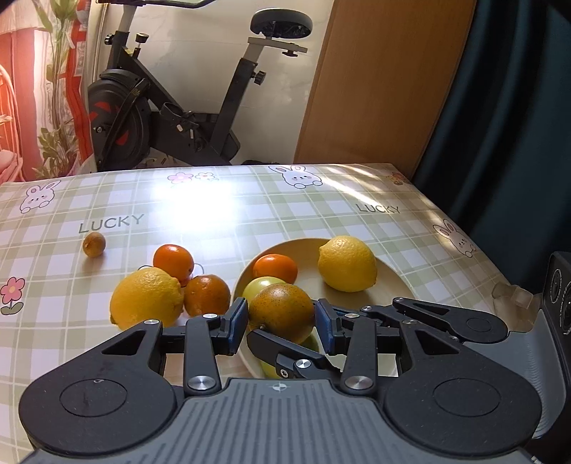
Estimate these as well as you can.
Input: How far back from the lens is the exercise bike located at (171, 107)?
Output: 0.746 m
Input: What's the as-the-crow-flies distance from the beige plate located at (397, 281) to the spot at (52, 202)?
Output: 0.485 m
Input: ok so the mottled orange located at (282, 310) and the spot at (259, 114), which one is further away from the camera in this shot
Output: The spot at (259, 114)
